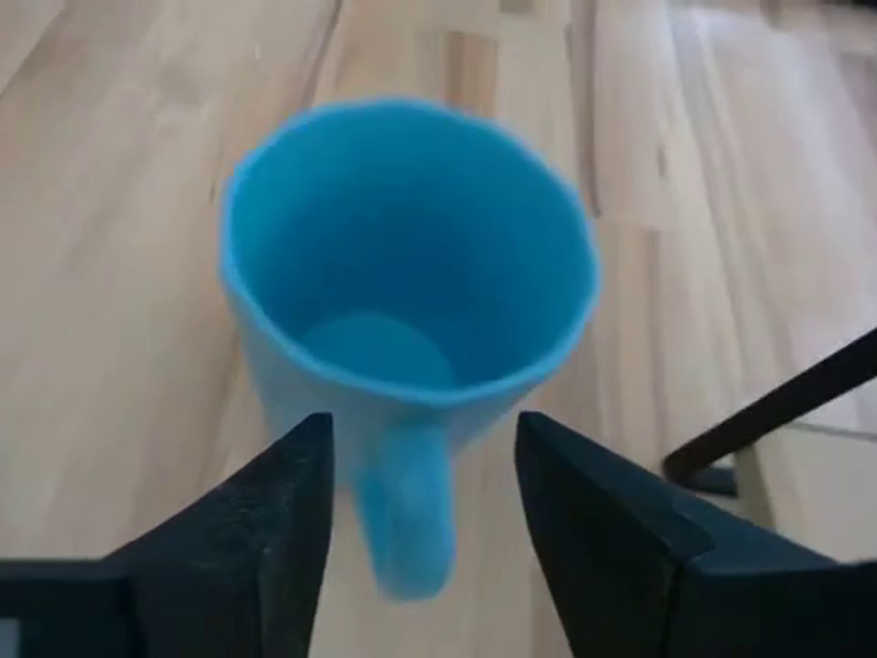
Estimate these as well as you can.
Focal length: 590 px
If two balls were rolled at equal speed straight from the camera, one to the handle at (402, 485) and one to the light blue mug at (410, 267), which object would be hit later, the light blue mug at (410, 267) or the handle at (402, 485)?
Answer: the light blue mug
Towing the light blue mug at (410, 267) and the handle at (402, 485) away from the lens together, is the light blue mug at (410, 267) the trailing one?
Answer: no
